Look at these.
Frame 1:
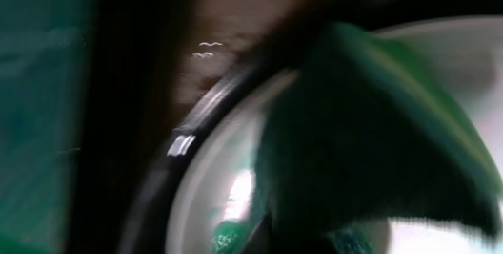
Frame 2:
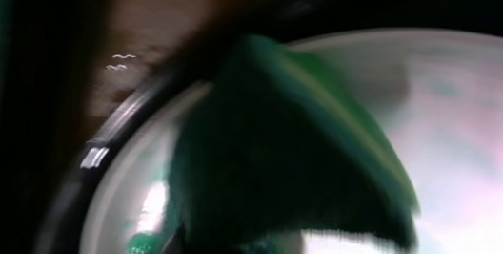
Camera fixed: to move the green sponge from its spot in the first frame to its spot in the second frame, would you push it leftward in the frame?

yes

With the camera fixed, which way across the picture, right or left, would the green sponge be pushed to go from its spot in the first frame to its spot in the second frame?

left

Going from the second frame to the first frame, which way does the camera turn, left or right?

left

